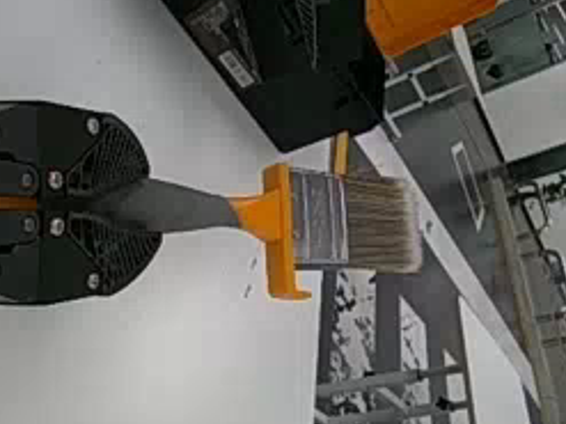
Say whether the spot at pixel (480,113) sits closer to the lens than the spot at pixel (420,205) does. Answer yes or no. no
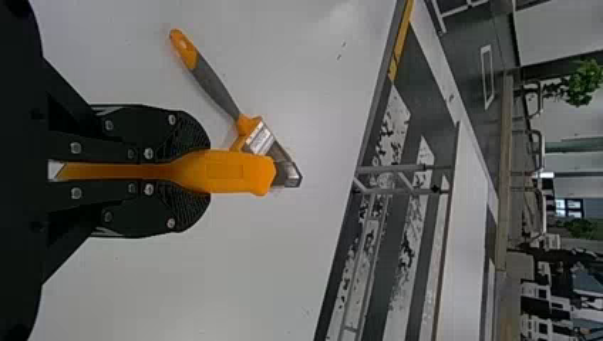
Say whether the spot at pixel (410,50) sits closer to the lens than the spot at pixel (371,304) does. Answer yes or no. no
